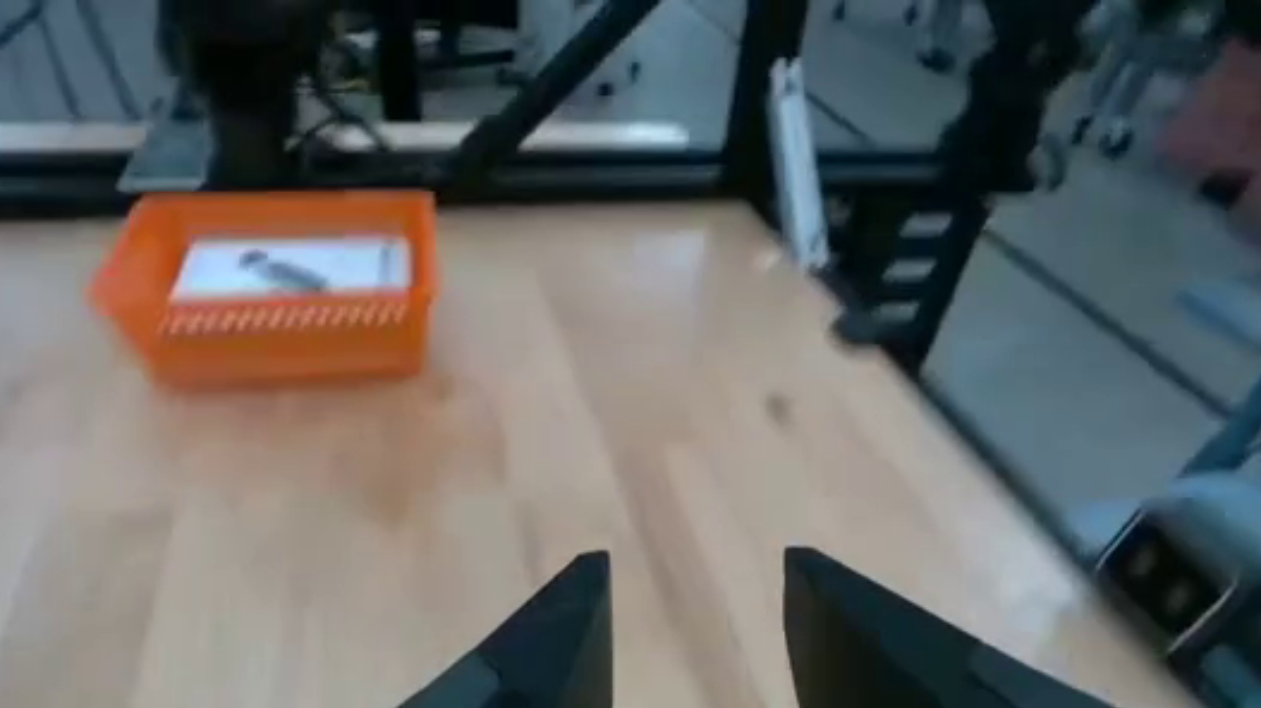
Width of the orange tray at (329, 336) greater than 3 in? Yes.
